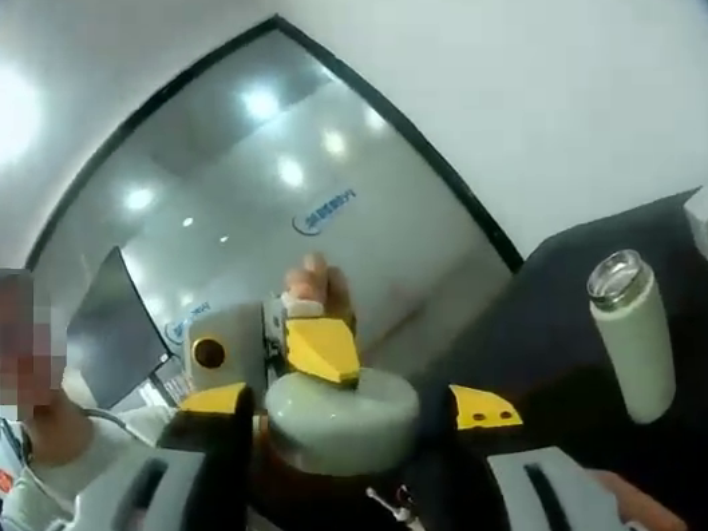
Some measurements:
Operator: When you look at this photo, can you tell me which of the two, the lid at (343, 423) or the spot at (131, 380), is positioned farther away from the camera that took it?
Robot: spot at (131, 380)
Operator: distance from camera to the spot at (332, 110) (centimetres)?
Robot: 98.0
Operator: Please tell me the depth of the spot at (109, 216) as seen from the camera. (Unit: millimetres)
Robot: 903
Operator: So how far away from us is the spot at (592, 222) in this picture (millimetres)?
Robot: 523
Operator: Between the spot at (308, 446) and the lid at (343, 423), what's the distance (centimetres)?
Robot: 1.4
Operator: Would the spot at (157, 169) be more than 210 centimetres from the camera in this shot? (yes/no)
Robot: No
